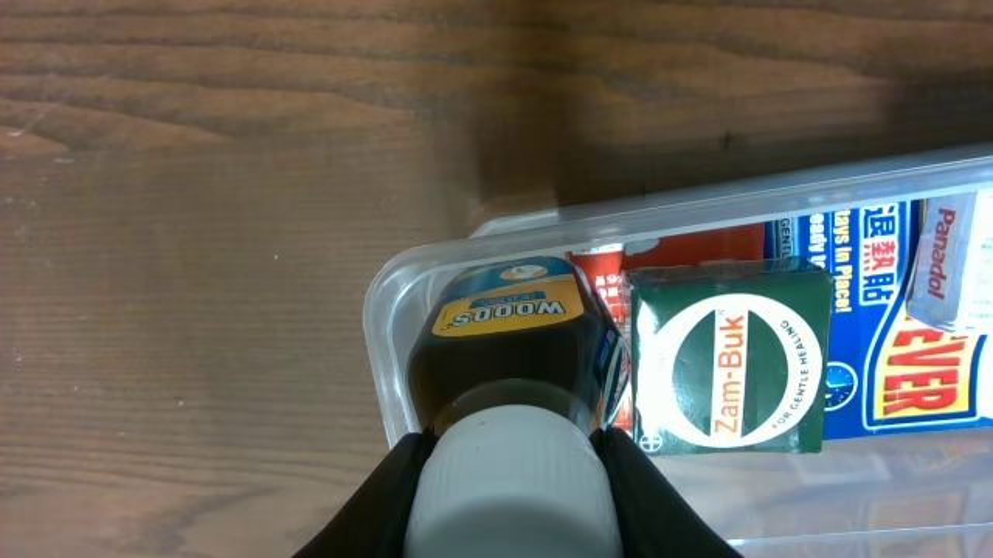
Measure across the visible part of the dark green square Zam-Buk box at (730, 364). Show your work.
Physical span ≈ 6.4 cm
Endpoints: (729, 264), (731, 450)
Apparent span = √((731 − 729)² + (450 − 264)²) = 186 px
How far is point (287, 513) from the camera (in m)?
0.28
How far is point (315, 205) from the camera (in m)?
0.23
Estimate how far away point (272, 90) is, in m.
0.21
